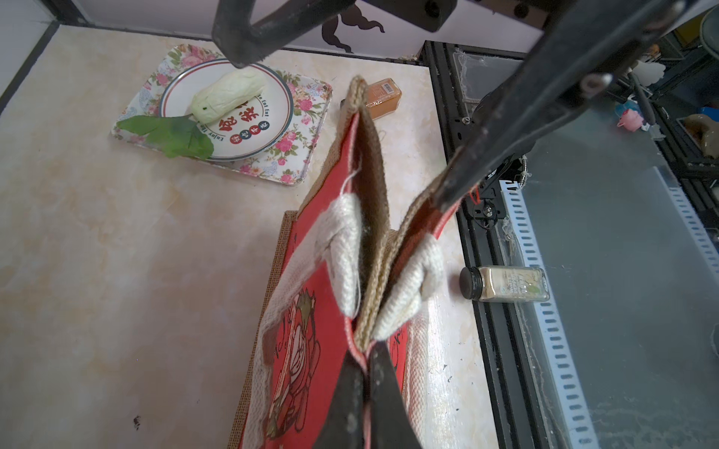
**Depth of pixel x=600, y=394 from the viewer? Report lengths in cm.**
34.5 cm

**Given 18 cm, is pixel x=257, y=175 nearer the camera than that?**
Nope

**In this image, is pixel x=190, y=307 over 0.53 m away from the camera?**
Nope

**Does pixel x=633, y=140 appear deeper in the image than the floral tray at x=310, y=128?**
Yep

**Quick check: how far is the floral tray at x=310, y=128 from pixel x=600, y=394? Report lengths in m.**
0.566 m

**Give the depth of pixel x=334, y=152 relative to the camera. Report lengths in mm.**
111 mm

